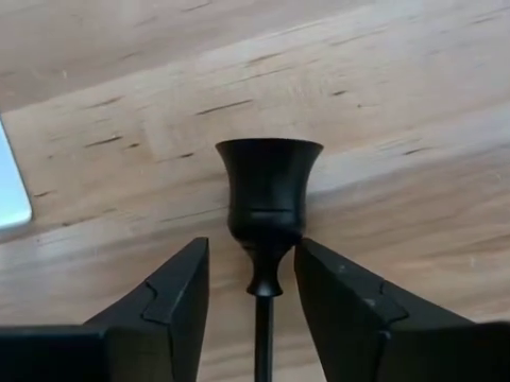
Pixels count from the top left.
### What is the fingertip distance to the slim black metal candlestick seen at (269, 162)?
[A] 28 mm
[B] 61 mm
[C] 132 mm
[A] 28 mm

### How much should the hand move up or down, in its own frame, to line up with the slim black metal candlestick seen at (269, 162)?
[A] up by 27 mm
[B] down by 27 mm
[A] up by 27 mm

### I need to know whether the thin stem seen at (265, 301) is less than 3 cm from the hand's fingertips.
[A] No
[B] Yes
[B] Yes

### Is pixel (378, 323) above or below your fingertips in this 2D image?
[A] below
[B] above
[A] below

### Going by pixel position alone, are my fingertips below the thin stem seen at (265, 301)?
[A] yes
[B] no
[B] no

